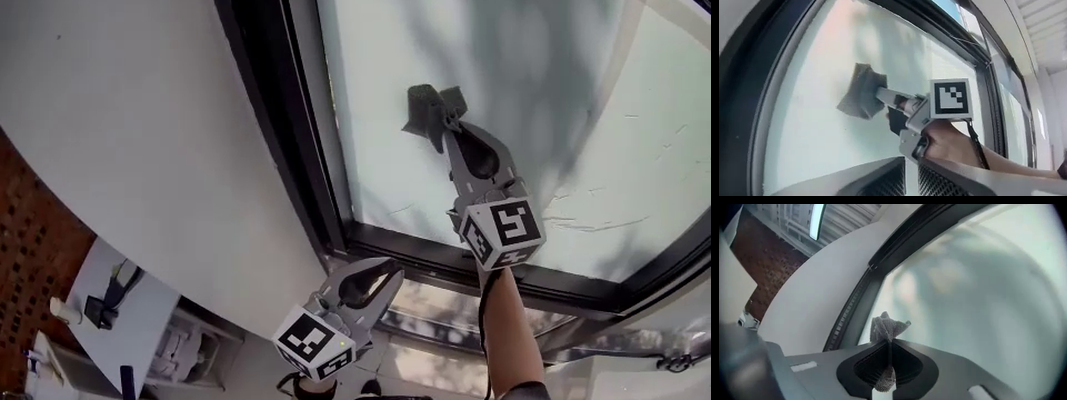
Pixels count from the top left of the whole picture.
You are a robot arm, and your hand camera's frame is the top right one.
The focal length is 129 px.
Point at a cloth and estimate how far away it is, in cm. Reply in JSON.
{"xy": [860, 95], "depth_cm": 25.4}
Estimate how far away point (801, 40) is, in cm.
23.1
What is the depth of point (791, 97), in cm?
19.9
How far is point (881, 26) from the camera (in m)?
0.390
